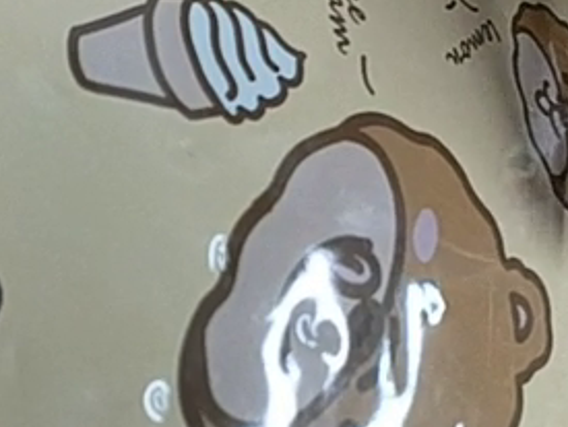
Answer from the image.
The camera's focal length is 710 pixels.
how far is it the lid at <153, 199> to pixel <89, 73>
My estimate is 1.8 cm.
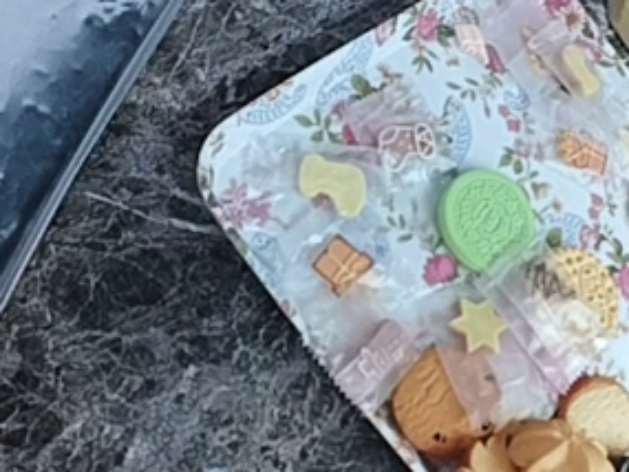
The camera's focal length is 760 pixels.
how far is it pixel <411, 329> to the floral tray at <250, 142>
My estimate is 9.3 cm.
